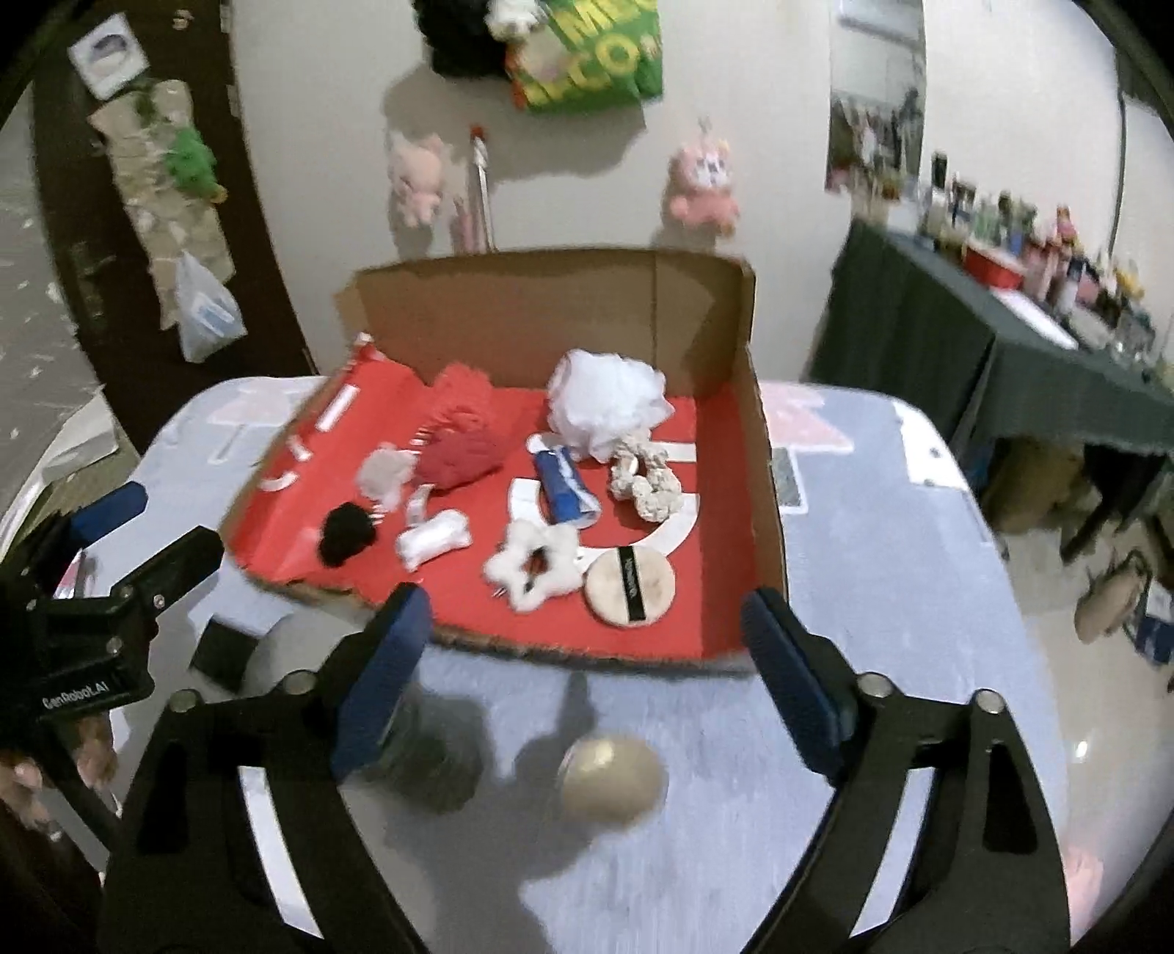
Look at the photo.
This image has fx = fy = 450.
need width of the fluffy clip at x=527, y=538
0.058 m

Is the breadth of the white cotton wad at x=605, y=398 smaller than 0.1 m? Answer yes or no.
Yes.

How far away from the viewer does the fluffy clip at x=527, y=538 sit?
Somewhere near 0.283 m.

